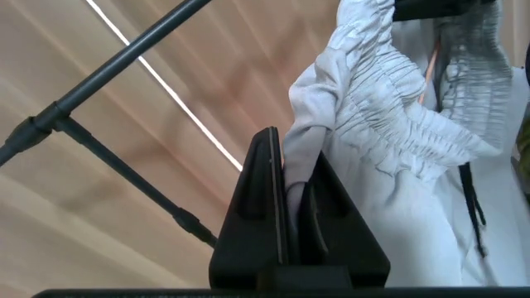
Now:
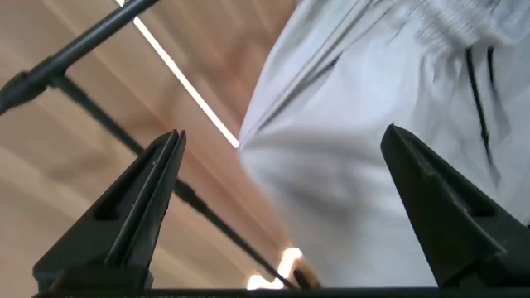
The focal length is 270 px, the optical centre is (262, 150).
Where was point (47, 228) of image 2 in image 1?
[61, 258]
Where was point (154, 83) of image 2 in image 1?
[158, 113]
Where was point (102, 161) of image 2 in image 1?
[111, 190]
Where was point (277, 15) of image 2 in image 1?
[274, 40]
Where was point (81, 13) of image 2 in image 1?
[87, 54]
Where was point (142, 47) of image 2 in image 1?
[145, 80]
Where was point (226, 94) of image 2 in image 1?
[229, 119]
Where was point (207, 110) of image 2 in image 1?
[210, 135]
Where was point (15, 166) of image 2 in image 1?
[29, 200]
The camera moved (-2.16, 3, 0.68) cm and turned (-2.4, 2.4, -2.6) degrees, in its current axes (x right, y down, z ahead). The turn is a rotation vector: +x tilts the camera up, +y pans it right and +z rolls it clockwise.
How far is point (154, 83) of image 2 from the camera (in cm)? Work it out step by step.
Match in image 1: (158, 113)
Lens distortion: small
Without the rotation = (158, 113) rotated by (2.4, -2.4, 2.6) degrees = (146, 96)
Disparity in y = 96 - 83 = 13 px
Pixels from centre = 96 - 150 = -54 px
Depth = (focal length * move down - pixels from centre * move ahead) / disparity = (270 * 3 - (-54) * 0.68) / 13 = (810 - (-36.72)) / 13 = 846.72 / 13 = 65.1 cm
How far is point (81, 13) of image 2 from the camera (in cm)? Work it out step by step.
Match in image 1: (87, 54)
Lens distortion: small
Without the rotation = (87, 54) rotated by (2.4, -2.4, 2.6) degrees = (72, 30)
Disparity in y = 30 - 13 = 17 px
Pixels from centre = 30 - 150 = -120 px
Depth = (focal length * move down - pixels from centre * move ahead) / disparity = (270 * 3 - (-120) * 0.68) / 17 = (810 - (-81.6)) / 17 = 891.6 / 17 = 52.4 cm
